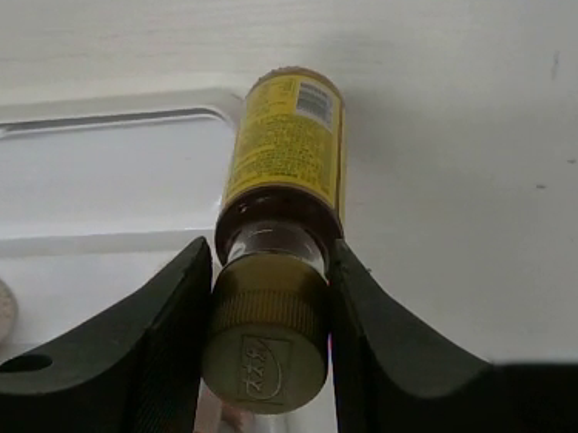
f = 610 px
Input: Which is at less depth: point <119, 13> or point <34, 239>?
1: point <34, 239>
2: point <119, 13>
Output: 2
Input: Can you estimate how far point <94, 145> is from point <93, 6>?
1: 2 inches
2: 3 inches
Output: 2
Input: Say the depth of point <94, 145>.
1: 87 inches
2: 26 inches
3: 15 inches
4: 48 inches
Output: 3
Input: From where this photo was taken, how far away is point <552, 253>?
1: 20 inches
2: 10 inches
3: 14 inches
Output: 3
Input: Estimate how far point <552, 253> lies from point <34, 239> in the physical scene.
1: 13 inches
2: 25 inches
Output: 1
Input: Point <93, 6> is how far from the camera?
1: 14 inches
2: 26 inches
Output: 1
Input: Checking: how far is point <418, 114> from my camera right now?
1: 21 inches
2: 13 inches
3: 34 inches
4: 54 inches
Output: 2
